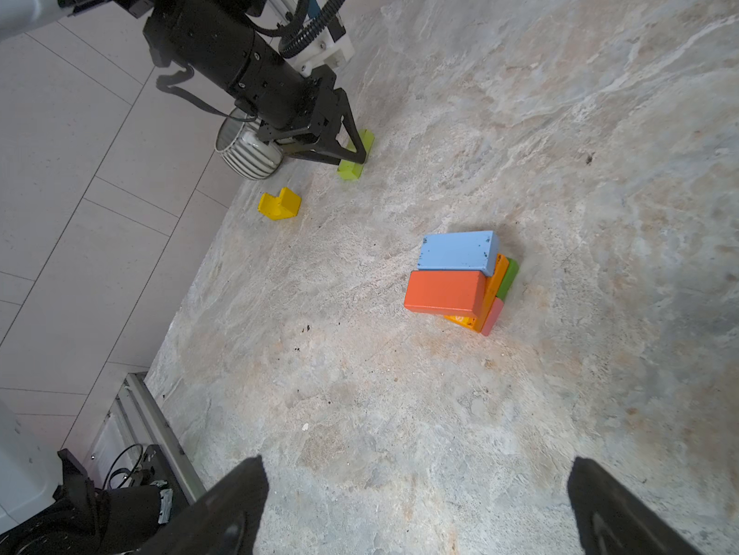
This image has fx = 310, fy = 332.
(1) Is the blue block at <455, 249> too wide to fit between the fingers when they open to 60 millimetres?
[a] No
[b] Yes
Solution: a
(2) Give the horizontal direction the ribbed mug has to move in to be centred in the image.
[a] right
[b] left
Solution: a
(3) Would a robot that picked up the orange-red block at <443, 289> and carried it to the ribbed mug need to move it farther from the camera or closer to the camera?
[a] closer
[b] farther
Solution: b
(4) Which direction in the image, down or up, should the blue block at <455, 249> be moved toward the ribbed mug?
[a] up
[b] down
Solution: a
(5) Measured from the camera, is the blue block at <455, 249> farther or closer than the ribbed mug?
[a] farther
[b] closer
Solution: b
(6) Locate the blue block at <455, 249> first; is the ribbed mug on its left or right side in the image?
[a] right
[b] left
Solution: b
(7) Determine whether the orange-red block at <443, 289> is down or up from the ribbed mug in the image.
[a] up
[b] down
Solution: b
(8) With respect to the ribbed mug, is the orange-red block at <443, 289> on the right or the left as seen in the photo?
[a] left
[b] right
Solution: b
